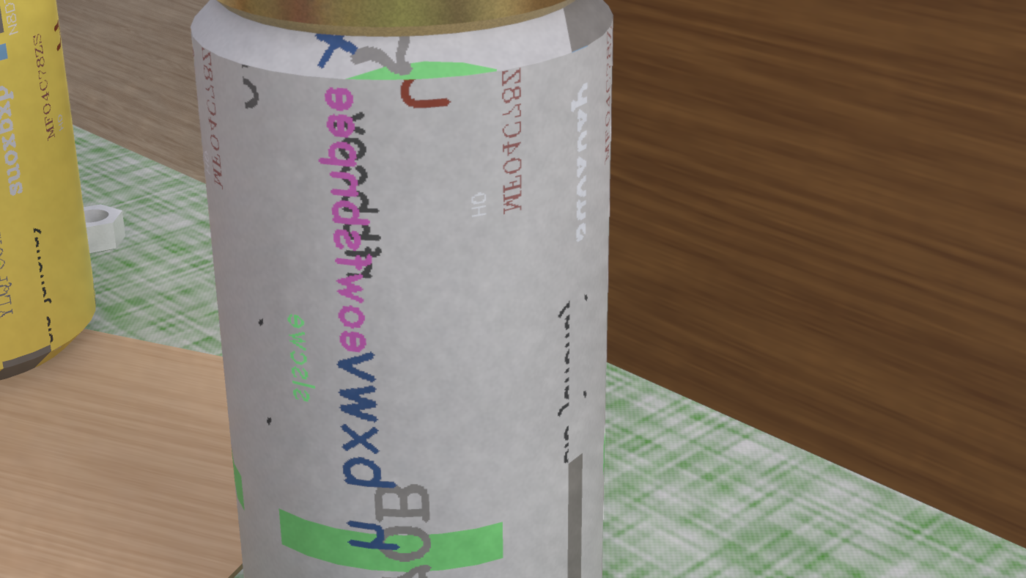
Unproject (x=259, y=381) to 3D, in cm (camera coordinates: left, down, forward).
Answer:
(4.2, 1.5, 25.9)

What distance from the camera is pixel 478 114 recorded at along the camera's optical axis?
232mm

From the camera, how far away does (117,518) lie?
0.334 metres

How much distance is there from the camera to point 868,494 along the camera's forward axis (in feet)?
1.123

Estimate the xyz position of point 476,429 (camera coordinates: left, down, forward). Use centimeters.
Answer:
(0.6, 2.3, 25.4)

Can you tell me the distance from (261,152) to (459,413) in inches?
2.03

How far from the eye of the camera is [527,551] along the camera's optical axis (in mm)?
269

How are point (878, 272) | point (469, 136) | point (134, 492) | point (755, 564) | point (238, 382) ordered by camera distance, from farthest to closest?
point (878, 272) > point (134, 492) > point (755, 564) > point (238, 382) > point (469, 136)

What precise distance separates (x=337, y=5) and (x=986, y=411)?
490mm

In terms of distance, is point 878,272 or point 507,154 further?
point 878,272

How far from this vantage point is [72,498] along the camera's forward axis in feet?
1.119

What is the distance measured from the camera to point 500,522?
0.863ft

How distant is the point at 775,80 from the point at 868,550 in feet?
1.268

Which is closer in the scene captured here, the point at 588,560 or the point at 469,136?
the point at 469,136

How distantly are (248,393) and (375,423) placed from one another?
26mm

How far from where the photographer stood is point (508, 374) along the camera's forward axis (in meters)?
0.252

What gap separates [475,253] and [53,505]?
14.4cm

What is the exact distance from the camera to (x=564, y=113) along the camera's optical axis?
0.241 meters

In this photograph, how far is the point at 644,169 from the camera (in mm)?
753

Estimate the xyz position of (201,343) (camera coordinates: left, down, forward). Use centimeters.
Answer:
(8.1, 1.4, 41.0)

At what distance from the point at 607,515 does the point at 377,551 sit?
8.6 cm

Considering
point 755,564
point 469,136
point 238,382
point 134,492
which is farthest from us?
point 134,492

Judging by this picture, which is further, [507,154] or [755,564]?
[755,564]
